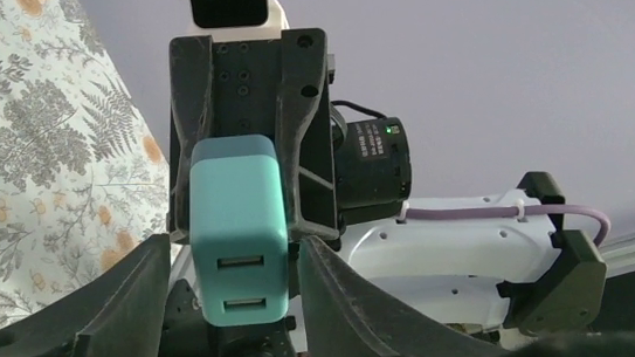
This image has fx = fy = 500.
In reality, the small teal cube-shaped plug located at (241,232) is 25 millimeters wide.
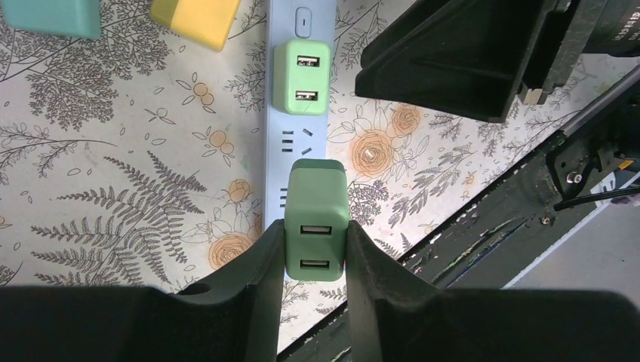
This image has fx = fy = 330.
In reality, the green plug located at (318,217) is 25 millimeters wide.
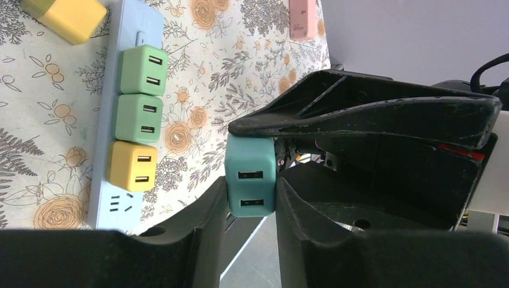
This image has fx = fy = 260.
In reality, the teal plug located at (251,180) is 25 millimeters wide.
